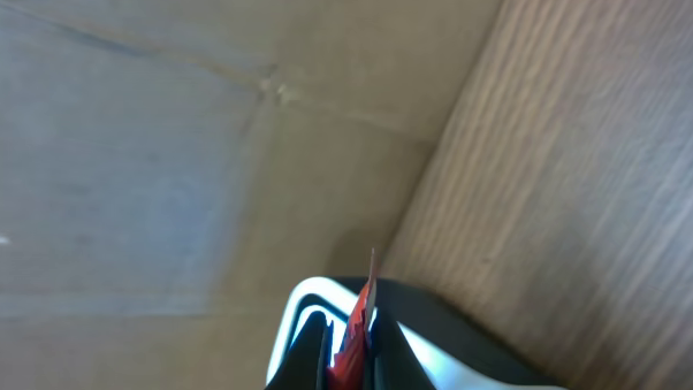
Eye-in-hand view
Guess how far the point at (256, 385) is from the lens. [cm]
30.6 cm
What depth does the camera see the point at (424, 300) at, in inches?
8.9 in
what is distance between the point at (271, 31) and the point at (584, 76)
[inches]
6.2 in
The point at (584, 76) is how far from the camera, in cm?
18.7 cm
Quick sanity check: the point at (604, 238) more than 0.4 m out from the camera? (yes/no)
no
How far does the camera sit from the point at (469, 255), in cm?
22.8 cm
